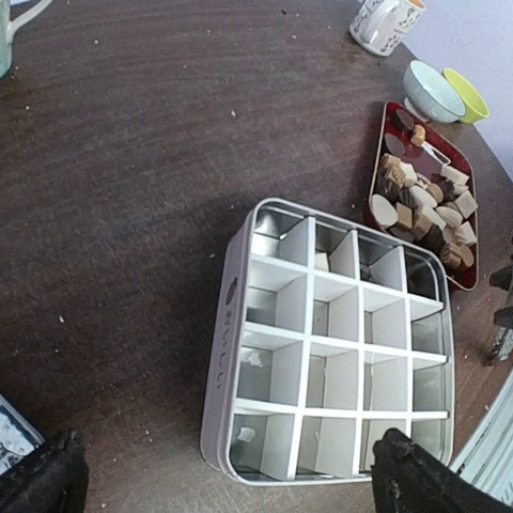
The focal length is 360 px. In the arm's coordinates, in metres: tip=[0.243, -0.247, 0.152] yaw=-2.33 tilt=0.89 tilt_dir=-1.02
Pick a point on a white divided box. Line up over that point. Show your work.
White divided box: at (331, 346)
Where the gripper would land: (163, 434)
Error right in the picture ≈ 0.099 m
Error up in the picture ≈ 0.055 m
Picture right, in the arm's axes = (cos(yaw), sin(yaw)) = (cos(-2.33), sin(-2.33)) = (-0.688, -0.725)
Picture up, in the arm's axes = (-sin(yaw), cos(yaw)) = (0.725, -0.688)
Move = error right × picture right + error up × picture up = 0.099 × (-0.688, -0.725) + 0.055 × (0.725, -0.688) = (-0.028, -0.110) m
Goal = tip + move = (0.243, -0.247) + (-0.028, -0.110) = (0.215, -0.357) m
Length of the move = √((-0.028)² + (-0.110)²) = 0.114 m
Lined up to begin with (within 0.02 m)? 0.114 ≥ 0.02, so no
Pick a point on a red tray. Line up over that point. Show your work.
Red tray: at (463, 280)
Where the gripper would land: (163, 434)
Error right in the picture ≈ 0.316 m
Error up in the picture ≈ 0.141 m
Picture right, in the arm's axes = (cos(yaw), sin(yaw)) = (cos(-2.33), sin(-2.33)) = (-0.688, -0.725)
Picture up, in the arm's axes = (-sin(yaw), cos(yaw)) = (0.725, -0.688)
Move = error right × picture right + error up × picture up = 0.316 × (-0.688, -0.725) + 0.141 × (0.725, -0.688) = (-0.115, -0.326) m
Goal = tip + move = (0.243, -0.247) + (-0.115, -0.326) = (0.128, -0.573) m
Length of the move = √((-0.115)² + (-0.326)²) = 0.346 m
Lined up to begin with (within 0.02 m)? 0.346 ≥ 0.02, so no
